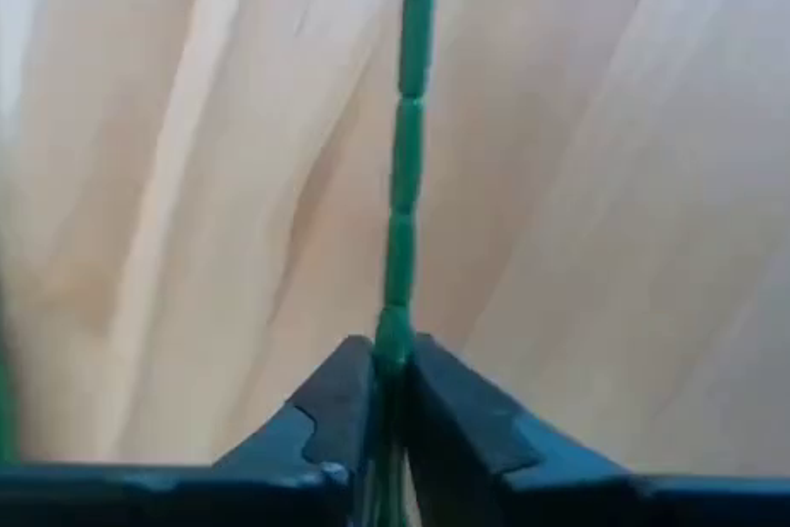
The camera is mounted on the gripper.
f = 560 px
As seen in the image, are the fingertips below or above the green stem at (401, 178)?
below
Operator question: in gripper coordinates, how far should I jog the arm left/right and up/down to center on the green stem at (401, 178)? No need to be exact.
1 cm right, then 3 cm up
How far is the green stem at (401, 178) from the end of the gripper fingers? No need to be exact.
4 cm
